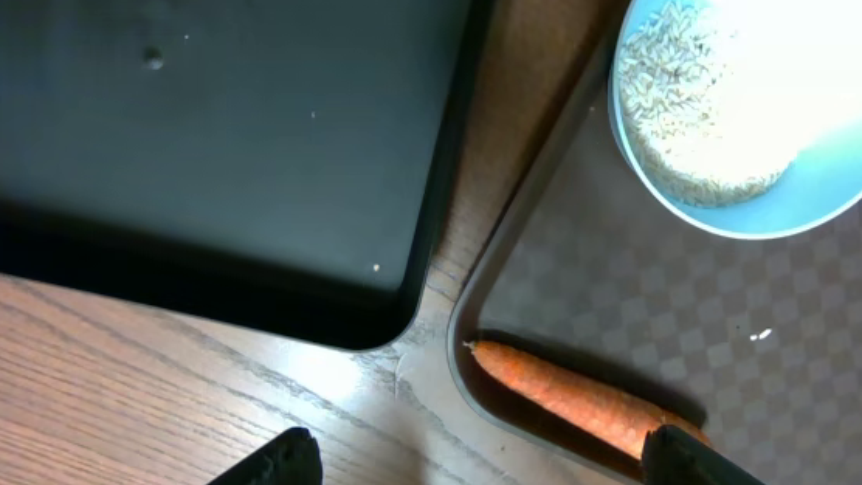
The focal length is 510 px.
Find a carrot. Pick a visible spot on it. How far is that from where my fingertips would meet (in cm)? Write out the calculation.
Where the fingertips would meet: at (473, 453), depth ≈ 9.5 cm
Carrot: at (617, 416), depth ≈ 23.4 cm
Ahead = object depth − fingertip depth = 23.4 − 9.5 = 13.9 cm
Right of the fingertips ≈ 6.6 cm
Down from the fingertips ≈ 3.2 cm
Straight-line distance = √(ahead² + right² + down²) = √(13.9² + 6.6² + 3.2²) = 15.7 cm
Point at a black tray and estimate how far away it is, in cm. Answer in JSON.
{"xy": [220, 134], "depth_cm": 21.9}
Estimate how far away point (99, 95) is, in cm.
21.3
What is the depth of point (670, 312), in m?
0.25
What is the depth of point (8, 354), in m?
0.24
